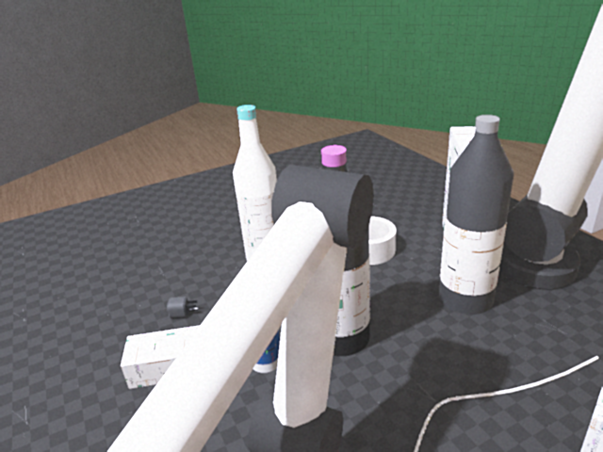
In this picture, how far from the camera is the bottle at (253, 183) (cm)? Digits only.
86.3

Estimate how far from the lens point (464, 245) is. [cm] Digits only.
73.4

camera to the charger at (180, 307) distance pls
[cm] Digits only.
82.1

Does point (340, 215) appear deeper in the image than point (543, 278)?
no

the camera and point (0, 402) less than 100 centimeters apart?
yes

